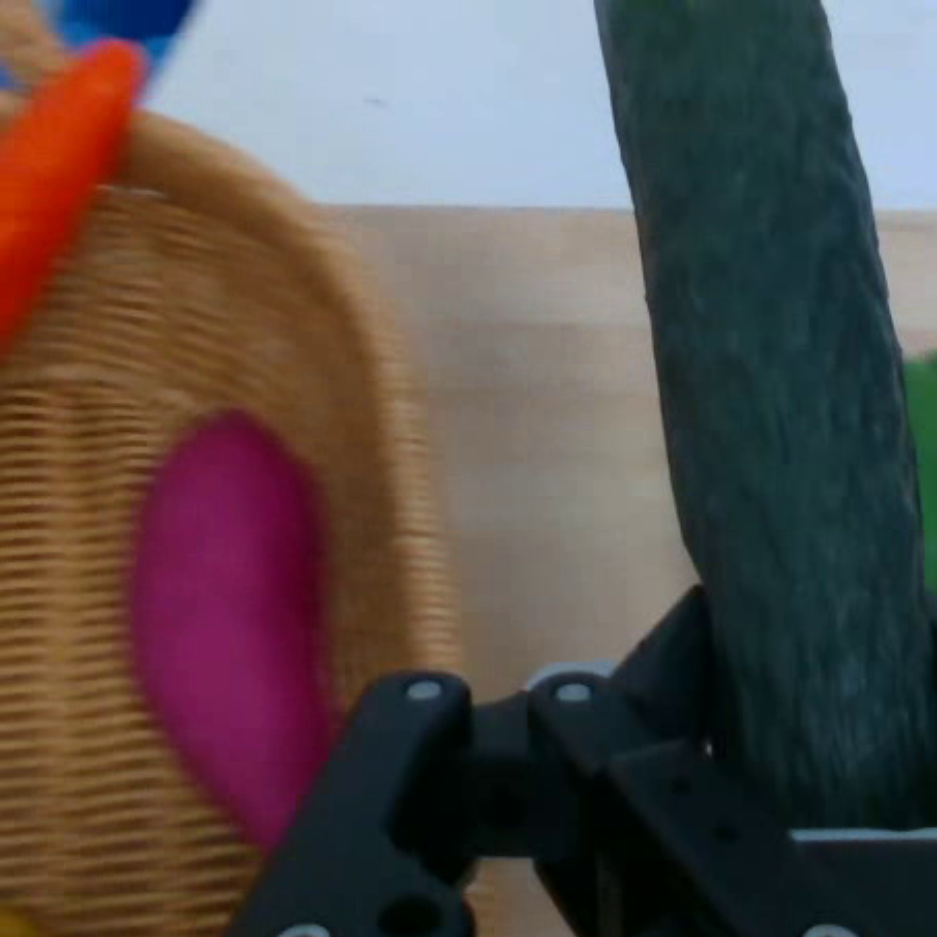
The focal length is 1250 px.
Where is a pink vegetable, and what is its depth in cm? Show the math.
Location: (228, 559)
Endpoints: (216, 421), (244, 834)
Size in the image = √((244 - 216)² + (834 - 421)²) = 414 px
Physical size ≈ 10.6 cm
Depth = focal length × physical size / size in the image = 1250 × 10.6 / 414 = 32.0 cm
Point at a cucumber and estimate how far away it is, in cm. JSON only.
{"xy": [766, 284], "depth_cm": 16.2}
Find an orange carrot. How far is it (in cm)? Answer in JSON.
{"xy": [7, 218], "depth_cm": 31.4}
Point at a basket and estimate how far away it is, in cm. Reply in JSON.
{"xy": [205, 298], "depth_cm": 34.3}
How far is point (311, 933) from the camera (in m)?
0.103
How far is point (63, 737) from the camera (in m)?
0.309
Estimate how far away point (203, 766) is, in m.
0.293
